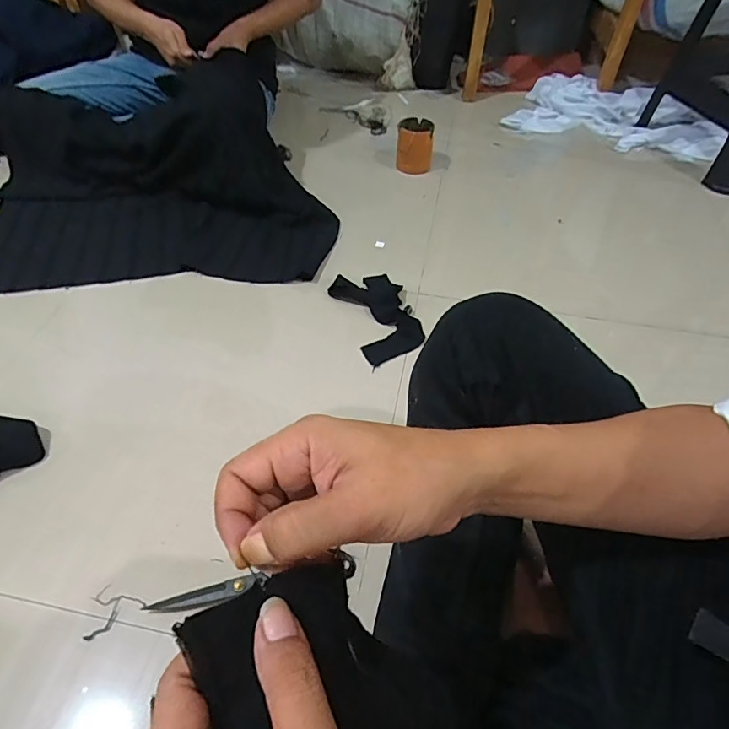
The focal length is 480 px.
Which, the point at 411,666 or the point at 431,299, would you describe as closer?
the point at 411,666

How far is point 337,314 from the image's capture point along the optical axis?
2.718 ft

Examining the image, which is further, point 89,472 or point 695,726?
point 89,472

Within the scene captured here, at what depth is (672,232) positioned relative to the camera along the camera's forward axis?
1.20 m

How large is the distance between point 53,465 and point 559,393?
2.054 feet

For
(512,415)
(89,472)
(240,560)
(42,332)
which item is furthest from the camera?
(42,332)

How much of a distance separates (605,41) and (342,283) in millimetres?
1150

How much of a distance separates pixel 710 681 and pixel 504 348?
0.27 m

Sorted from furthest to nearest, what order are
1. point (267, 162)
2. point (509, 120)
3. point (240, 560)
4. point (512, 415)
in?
point (509, 120) > point (267, 162) > point (512, 415) > point (240, 560)

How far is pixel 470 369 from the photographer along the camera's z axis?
1.354 feet

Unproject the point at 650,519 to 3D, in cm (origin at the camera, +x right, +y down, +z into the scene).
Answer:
(19.3, 10.5, 32.3)

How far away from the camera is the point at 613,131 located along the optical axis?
1.26 meters

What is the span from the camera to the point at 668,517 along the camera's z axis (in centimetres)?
32.3

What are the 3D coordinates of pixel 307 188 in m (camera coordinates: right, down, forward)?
(-0.123, -0.379, 1.053)

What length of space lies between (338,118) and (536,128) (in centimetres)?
51.2

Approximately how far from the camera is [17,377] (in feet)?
2.38

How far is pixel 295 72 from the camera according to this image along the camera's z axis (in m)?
1.41

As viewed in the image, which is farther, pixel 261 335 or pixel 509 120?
pixel 509 120

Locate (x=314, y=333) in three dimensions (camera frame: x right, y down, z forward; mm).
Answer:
(-82, -50, 799)

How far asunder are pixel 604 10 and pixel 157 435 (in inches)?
59.35

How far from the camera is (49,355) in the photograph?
2.441 feet

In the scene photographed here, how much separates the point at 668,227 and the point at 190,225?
3.668ft

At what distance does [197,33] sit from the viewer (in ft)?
3.48
